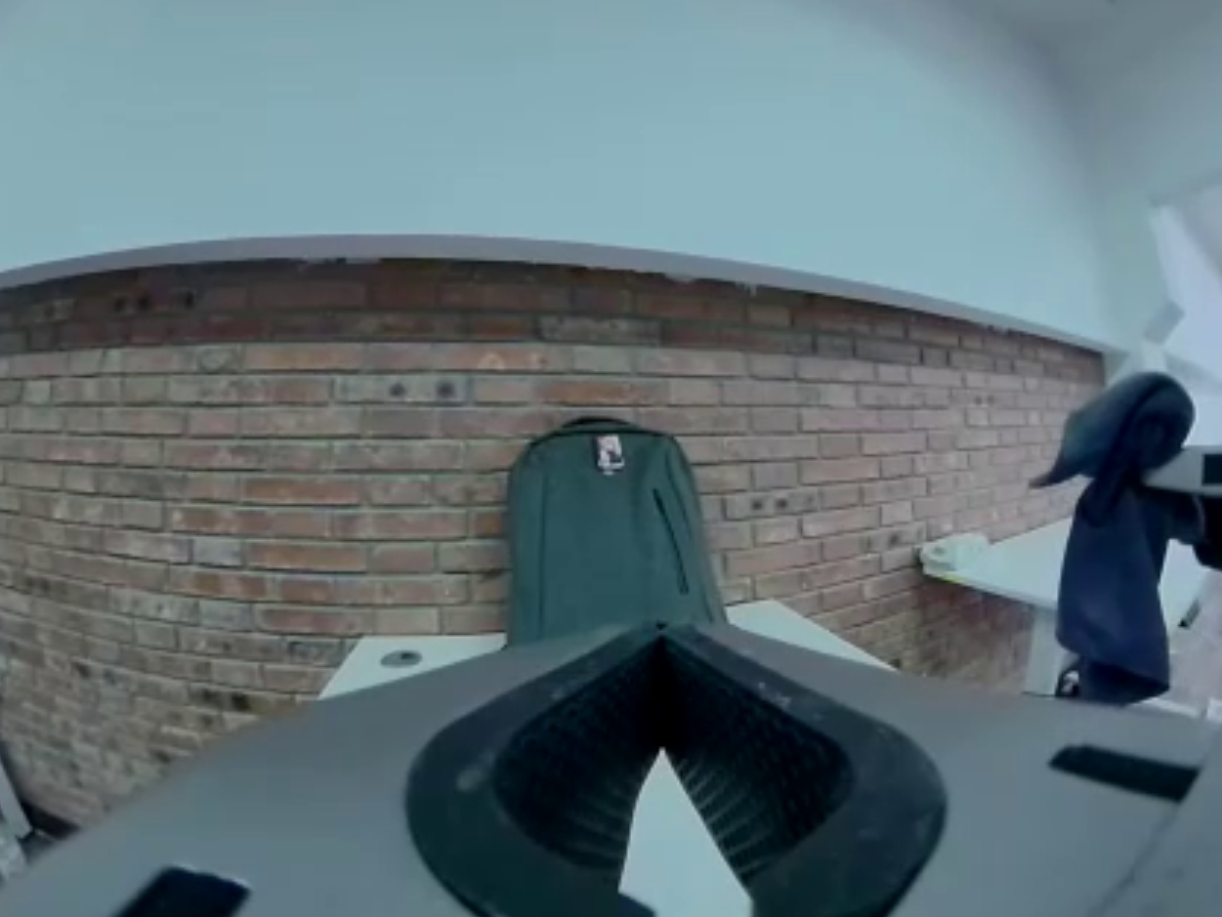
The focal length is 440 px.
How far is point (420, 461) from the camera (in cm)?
71.2
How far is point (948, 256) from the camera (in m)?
0.948
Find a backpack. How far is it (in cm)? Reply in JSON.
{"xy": [605, 499], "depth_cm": 64.7}
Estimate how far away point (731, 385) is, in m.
0.892
